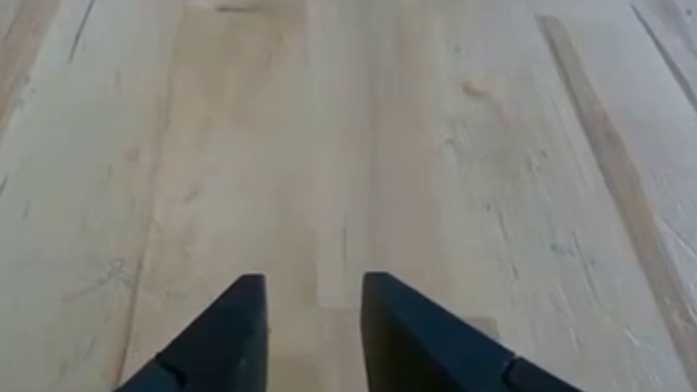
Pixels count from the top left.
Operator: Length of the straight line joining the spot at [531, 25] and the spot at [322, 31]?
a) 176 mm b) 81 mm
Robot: b
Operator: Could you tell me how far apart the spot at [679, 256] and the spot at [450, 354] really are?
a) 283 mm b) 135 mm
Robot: b
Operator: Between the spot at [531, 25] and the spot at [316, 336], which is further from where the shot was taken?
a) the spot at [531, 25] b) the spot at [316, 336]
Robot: a
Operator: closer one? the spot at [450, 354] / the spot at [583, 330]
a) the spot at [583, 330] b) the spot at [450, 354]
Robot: b
